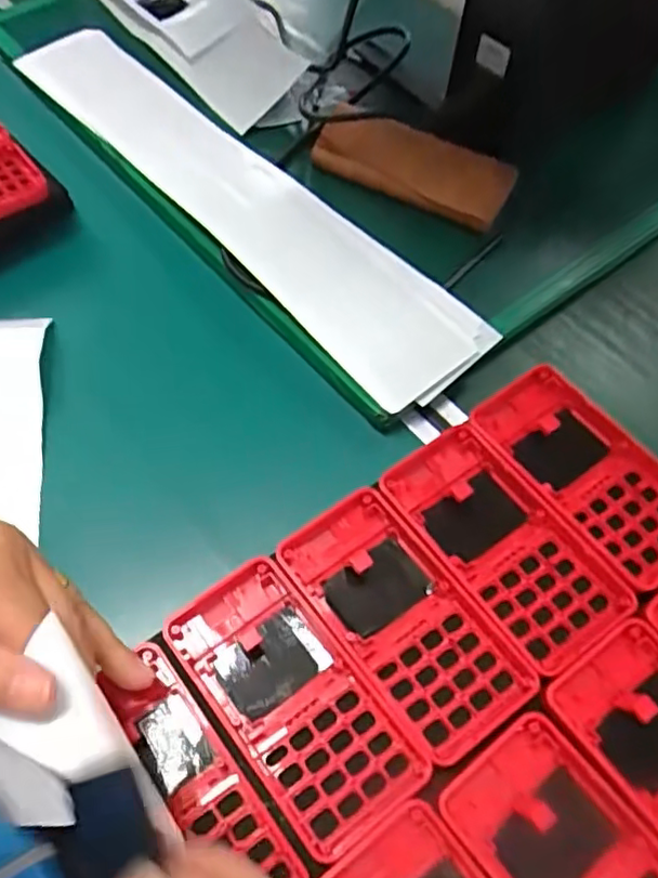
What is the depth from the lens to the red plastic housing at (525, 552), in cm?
32.5
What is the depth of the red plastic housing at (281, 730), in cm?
29.4
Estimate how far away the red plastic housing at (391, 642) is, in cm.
30.9
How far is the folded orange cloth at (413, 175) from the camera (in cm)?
53.7
